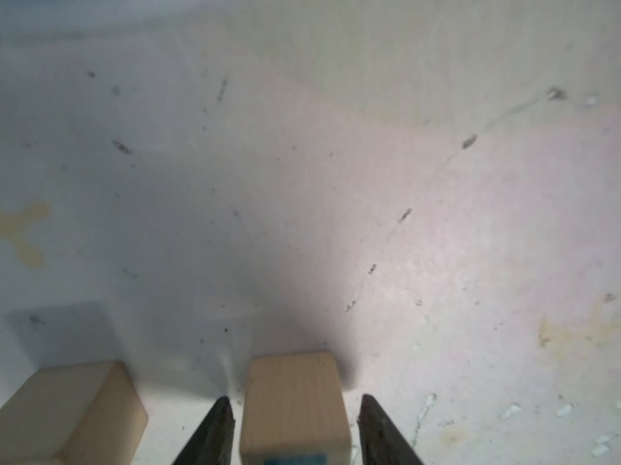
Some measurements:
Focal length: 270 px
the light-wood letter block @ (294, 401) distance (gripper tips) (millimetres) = 20
